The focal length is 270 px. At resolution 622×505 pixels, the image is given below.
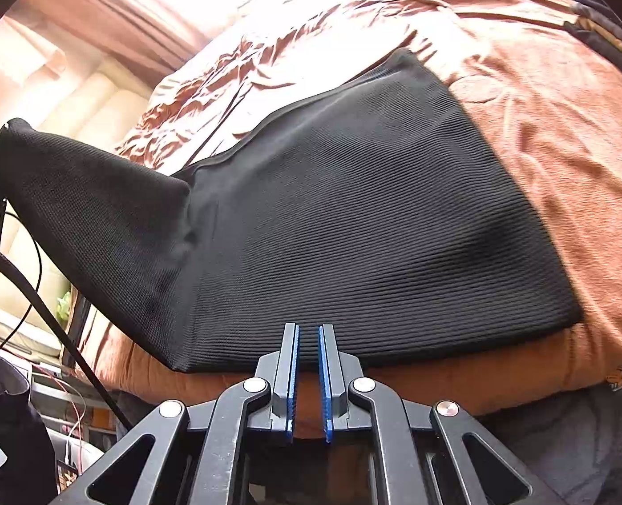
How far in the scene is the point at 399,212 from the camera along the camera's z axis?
0.162m

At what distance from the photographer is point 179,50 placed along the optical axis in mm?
1042

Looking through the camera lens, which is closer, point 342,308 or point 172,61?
point 342,308

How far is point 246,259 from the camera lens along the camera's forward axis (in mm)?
204

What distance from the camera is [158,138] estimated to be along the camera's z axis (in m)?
0.670

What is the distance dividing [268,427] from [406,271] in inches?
4.16

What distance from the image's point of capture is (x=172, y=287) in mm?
215

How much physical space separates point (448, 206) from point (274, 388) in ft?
0.423

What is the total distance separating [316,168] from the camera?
0.698 ft

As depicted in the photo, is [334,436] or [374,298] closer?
[334,436]

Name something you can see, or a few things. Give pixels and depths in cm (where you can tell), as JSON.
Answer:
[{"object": "black ribbed knit garment", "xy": [355, 210], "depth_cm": 17.9}, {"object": "brown bedsheet", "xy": [578, 139]}]

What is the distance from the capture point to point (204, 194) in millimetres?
283

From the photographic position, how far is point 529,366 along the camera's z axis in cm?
10.1

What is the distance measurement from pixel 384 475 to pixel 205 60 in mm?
1143

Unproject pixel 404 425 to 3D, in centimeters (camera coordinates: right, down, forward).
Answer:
(2.5, 4.5, 6.1)

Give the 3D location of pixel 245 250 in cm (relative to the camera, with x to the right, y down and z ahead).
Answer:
(-5.0, -0.1, 20.9)

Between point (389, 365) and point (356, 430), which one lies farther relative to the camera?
point (389, 365)

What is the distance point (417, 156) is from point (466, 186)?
0.139 ft
